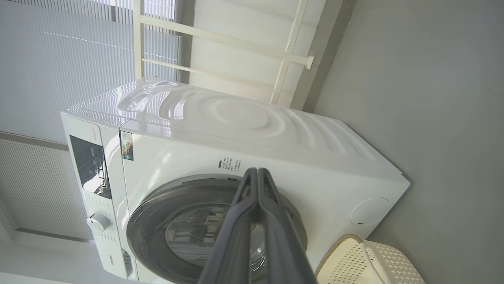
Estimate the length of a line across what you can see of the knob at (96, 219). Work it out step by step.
Actual size ≈ 5.2 cm
Endpoints: (91, 214), (105, 229)
Size in pixels = √((105 − 91)² + (229 − 214)²) = 21 px
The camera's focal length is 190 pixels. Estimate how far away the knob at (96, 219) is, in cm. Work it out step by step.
Depth = focal length × actual size ÷ size in pixels = 190 × 5.2 ÷ 21 = 47.0 cm
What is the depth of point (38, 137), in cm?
125.9
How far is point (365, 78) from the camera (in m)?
0.71
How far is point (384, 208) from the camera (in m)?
0.48
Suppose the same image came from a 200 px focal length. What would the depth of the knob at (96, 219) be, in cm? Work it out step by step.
Depth = focal length × actual size ÷ size in pixels = 200 × 5.2 ÷ 21 = 49.5 cm
